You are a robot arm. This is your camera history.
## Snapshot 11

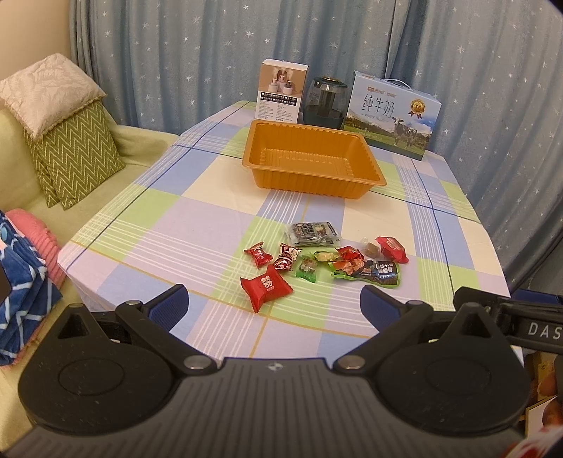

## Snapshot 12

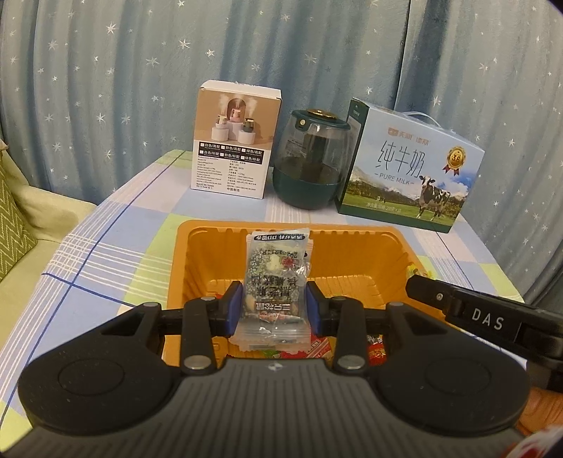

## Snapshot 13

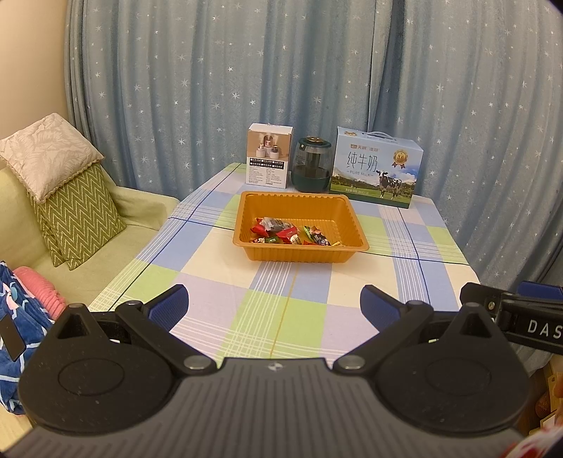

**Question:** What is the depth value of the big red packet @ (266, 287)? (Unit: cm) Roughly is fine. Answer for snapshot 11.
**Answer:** 32 centimetres.

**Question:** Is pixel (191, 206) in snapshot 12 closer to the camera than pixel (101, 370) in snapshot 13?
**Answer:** No.

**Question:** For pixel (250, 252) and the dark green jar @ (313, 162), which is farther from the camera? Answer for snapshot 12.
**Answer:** The dark green jar @ (313, 162).

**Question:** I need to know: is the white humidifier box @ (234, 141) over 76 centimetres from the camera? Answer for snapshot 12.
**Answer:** No.

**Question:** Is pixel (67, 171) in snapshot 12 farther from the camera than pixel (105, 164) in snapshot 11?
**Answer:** No.

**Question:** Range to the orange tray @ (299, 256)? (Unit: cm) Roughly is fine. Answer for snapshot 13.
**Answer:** 54 centimetres.

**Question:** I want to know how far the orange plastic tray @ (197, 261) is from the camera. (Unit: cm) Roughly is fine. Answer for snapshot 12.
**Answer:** 27 centimetres.

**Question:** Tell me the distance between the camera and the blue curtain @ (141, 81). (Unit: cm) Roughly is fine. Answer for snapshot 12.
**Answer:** 56 centimetres.

